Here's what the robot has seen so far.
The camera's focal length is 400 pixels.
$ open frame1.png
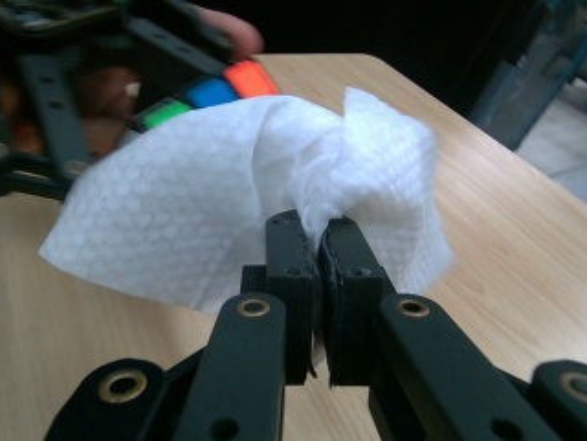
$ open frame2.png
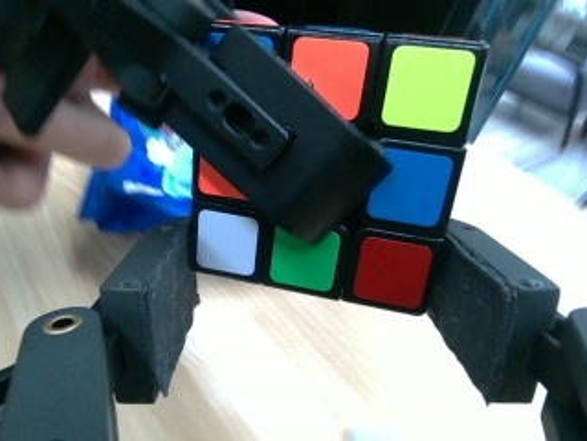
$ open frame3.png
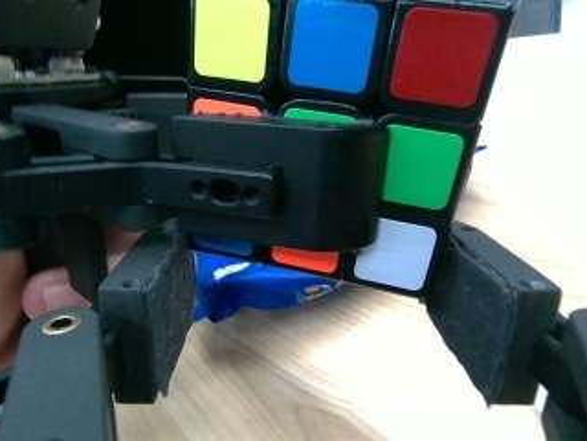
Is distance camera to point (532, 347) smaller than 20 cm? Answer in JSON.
{"value": true}

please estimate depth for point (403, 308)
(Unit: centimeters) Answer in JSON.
{"value_cm": 22.1}

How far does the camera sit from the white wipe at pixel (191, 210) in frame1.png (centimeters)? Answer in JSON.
{"value_cm": 10.2}

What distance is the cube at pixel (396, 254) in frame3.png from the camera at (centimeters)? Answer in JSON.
{"value_cm": 8.7}

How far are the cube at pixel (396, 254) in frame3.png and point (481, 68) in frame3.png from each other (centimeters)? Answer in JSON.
{"value_cm": 3.9}

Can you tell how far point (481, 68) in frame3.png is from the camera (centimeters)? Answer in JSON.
{"value_cm": 6.9}

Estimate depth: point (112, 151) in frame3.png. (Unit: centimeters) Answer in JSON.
{"value_cm": 6.0}

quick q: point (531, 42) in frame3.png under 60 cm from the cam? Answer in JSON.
{"value": true}

